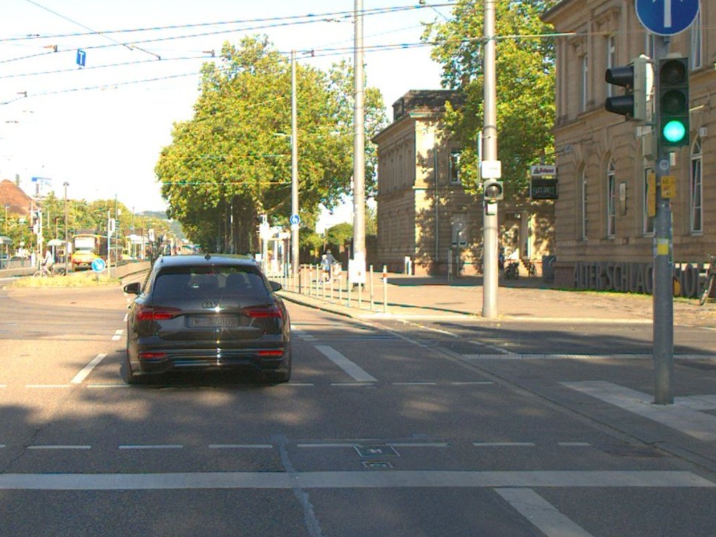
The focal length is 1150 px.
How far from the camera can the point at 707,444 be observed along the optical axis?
932cm

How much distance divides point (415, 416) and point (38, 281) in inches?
1679

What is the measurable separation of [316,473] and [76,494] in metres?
1.65

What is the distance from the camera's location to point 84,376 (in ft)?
45.2

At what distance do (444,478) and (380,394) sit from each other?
4307mm

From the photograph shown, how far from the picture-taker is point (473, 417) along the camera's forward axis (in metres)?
10.6

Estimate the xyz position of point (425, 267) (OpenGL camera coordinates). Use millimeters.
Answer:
(4200, 54, -73804)

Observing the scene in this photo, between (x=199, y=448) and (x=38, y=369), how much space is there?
20.3 feet

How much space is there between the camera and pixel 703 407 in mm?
11168

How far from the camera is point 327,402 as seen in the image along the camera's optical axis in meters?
11.6

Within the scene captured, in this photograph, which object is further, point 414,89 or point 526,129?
point 414,89

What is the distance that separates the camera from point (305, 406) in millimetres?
11226

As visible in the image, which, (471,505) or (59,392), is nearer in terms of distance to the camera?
(471,505)

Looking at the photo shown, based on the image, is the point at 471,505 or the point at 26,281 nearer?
the point at 471,505

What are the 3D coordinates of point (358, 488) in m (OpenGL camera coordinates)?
(0.00, -1.34, -7.47)

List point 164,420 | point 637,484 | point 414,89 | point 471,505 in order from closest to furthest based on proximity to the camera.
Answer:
point 471,505
point 637,484
point 164,420
point 414,89

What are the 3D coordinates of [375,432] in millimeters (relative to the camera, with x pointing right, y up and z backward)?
(138, -1303, -9753)

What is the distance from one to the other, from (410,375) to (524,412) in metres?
2.99

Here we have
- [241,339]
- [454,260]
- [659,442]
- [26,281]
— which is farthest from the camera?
[454,260]

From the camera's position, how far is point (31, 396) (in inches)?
463

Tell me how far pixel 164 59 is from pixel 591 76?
2153 centimetres

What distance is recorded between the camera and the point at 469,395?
1207 centimetres

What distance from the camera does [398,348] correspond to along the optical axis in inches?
678
